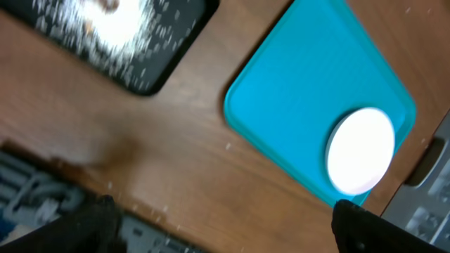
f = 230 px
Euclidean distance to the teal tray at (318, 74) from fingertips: 39.8 cm
